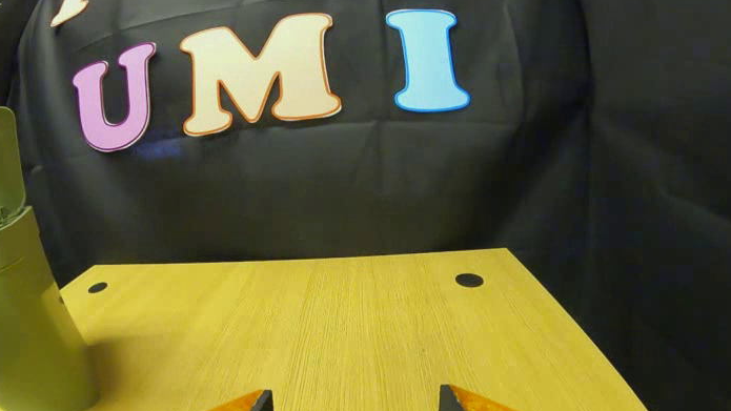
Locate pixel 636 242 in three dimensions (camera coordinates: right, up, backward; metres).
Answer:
(0.649, -0.054, -0.638)

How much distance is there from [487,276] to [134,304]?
2.249 feet

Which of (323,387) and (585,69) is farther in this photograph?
(585,69)

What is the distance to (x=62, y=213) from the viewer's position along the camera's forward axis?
722 mm

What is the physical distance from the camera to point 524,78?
2.259 ft

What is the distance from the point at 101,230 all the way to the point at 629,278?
4.531 feet

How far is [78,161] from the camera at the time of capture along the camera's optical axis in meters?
0.69

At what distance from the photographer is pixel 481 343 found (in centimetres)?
41.5

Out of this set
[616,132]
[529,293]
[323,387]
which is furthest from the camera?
[616,132]

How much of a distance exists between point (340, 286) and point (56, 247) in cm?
92.3

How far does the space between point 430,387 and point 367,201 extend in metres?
0.47

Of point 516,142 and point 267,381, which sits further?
point 516,142

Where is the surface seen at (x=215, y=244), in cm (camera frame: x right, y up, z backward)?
(-35.2, -9.2, -75.5)

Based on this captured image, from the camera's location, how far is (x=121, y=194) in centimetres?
72.3

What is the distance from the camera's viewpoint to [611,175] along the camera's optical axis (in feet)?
2.27

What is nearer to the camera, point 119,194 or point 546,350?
point 546,350

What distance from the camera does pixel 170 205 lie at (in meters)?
0.73

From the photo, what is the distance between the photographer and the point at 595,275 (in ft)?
2.51

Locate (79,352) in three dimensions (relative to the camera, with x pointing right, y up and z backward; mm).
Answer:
(-383, -195, -298)

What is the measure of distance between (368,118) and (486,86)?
272mm

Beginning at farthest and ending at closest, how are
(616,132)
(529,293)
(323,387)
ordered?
(616,132) → (529,293) → (323,387)

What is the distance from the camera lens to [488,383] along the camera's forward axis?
0.34 m

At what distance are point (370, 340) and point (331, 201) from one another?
37.8cm
